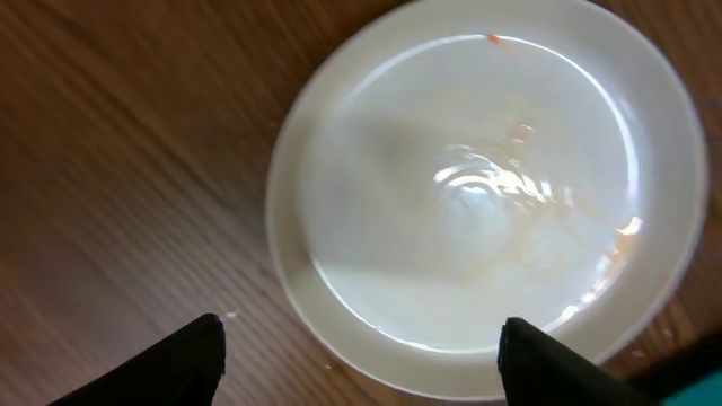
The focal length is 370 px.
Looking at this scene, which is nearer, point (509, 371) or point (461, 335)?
point (509, 371)

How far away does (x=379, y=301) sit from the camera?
19.5cm

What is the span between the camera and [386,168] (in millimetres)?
179

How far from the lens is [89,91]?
175mm

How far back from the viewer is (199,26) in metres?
0.169

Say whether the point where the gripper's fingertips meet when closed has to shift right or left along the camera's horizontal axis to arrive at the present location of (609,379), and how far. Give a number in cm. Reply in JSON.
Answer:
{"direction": "right", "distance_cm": 4.4}

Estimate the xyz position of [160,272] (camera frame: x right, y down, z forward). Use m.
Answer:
(-0.109, 0.037, 0.196)

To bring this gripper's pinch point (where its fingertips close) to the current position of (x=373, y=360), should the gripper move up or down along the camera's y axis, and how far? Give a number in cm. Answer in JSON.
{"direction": "down", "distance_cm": 4.7}

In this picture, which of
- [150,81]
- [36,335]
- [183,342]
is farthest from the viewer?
[36,335]

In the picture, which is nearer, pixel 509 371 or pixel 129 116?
pixel 509 371

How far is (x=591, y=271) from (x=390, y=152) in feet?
0.388

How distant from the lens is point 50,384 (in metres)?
0.211

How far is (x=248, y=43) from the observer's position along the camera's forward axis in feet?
0.559

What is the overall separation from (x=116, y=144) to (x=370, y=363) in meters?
0.168

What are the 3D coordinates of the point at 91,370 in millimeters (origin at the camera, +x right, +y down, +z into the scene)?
(-156, 96, 209)

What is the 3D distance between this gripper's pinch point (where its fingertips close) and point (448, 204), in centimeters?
10.5

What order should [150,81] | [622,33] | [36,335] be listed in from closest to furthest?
[622,33] < [150,81] < [36,335]

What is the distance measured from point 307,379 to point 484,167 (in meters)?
0.155

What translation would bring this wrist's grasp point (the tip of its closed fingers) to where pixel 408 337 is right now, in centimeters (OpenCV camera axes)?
(2.6, 3.8, 10.2)

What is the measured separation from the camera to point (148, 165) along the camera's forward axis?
183 mm

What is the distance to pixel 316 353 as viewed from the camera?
8.23 inches

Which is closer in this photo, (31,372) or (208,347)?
(208,347)

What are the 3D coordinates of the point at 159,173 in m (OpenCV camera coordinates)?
(-0.102, -0.016, 0.184)

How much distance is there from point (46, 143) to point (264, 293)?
132 millimetres

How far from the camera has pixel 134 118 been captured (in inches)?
7.01

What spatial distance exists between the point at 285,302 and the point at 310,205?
0.060 metres

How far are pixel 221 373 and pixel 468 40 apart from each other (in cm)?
15.7
